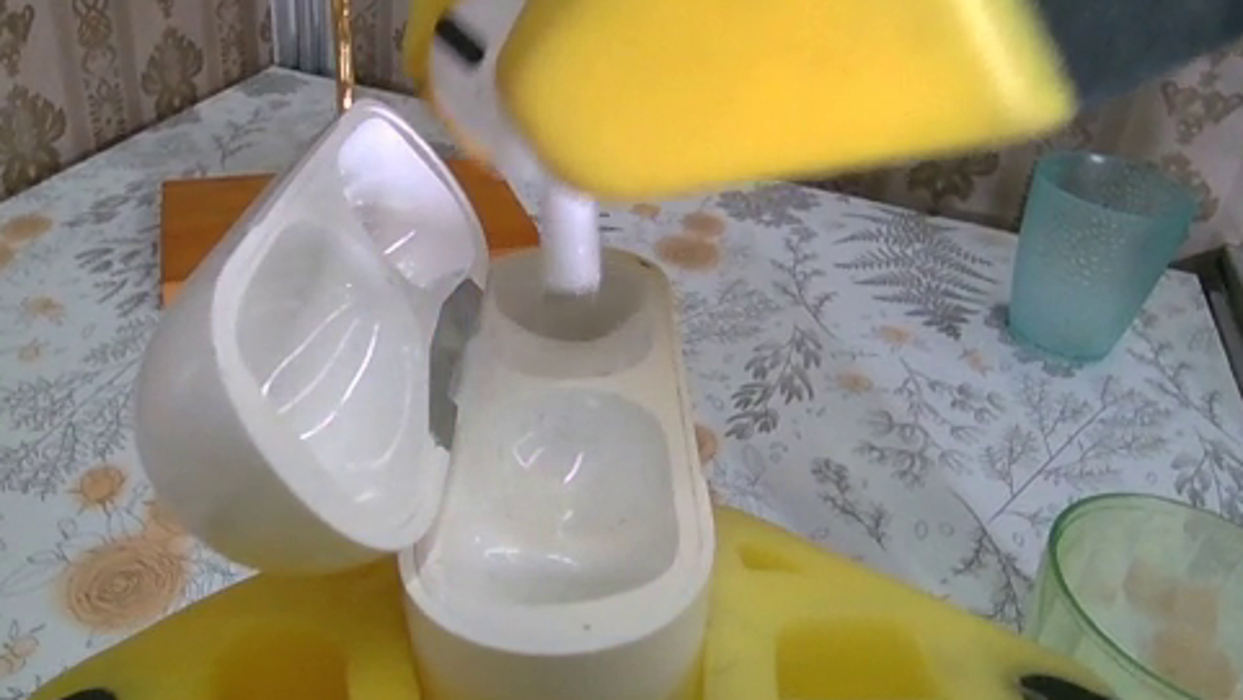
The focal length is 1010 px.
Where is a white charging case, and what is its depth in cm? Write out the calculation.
Pixel: (543, 486)
Edge pixels: (250, 209), (696, 697)
Size in pixels = √((696 - 250)² + (697 - 209)²) = 661 px
Physical size ≈ 4.5 cm
Depth = focal length · physical size / size in pixels = 1010 · 4.5 / 661 = 6.9 cm
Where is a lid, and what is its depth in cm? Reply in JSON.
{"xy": [319, 357], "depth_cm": 6.8}
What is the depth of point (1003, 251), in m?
0.65
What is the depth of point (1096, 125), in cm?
67.7
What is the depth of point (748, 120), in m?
0.07
